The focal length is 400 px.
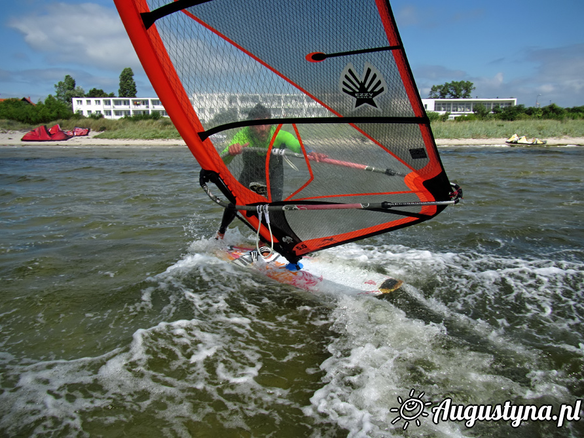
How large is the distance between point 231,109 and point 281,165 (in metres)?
0.64

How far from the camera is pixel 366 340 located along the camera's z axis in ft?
9.17

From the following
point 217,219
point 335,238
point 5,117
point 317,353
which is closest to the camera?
point 317,353

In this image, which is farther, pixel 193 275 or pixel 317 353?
pixel 193 275

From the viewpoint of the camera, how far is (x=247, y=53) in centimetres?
260

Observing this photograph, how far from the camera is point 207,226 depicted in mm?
6084

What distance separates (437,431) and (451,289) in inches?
76.1

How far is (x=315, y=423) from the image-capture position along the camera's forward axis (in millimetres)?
2049

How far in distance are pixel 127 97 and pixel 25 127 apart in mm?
43861

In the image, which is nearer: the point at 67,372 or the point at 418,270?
the point at 67,372

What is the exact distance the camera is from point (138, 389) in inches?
90.1

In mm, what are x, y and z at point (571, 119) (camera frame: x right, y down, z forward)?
(19202, -6843, 27561)

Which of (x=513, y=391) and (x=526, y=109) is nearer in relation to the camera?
(x=513, y=391)

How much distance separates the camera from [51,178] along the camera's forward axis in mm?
11294

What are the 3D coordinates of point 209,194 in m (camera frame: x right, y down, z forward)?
(-0.65, -0.20, 3.15)

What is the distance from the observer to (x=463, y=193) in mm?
8732

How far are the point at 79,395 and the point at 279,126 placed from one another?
212 cm

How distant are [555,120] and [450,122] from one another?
7235 mm

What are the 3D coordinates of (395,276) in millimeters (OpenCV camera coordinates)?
(1057, 587, 4080)

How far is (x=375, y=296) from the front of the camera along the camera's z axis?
11.7 feet

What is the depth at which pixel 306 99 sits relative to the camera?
2637 mm

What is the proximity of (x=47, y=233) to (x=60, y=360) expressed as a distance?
3.57 metres

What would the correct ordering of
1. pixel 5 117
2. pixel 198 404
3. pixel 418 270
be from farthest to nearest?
pixel 5 117
pixel 418 270
pixel 198 404
